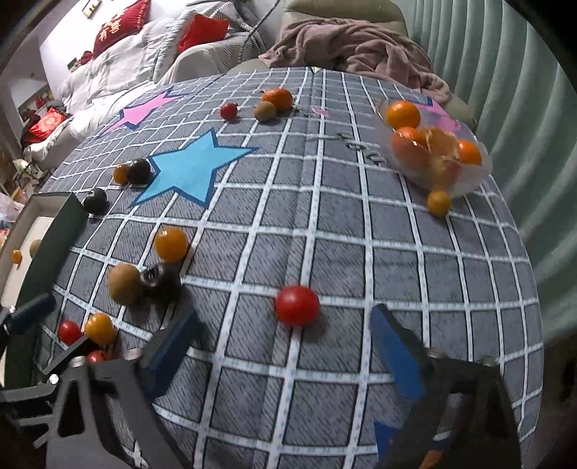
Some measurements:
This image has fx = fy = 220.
> How far does the camera sit from the point at <291, 81>?
Looks like 0.335 meters.
> dist the point at <402, 183> to the point at <399, 412>?
Close to 0.177 meters.
> the depth at the point at <345, 381>?
That's 0.095 meters.
> Compute the depth of the point at <431, 202> in camera coordinates.
The point at <431, 202> sits about 0.146 meters away.
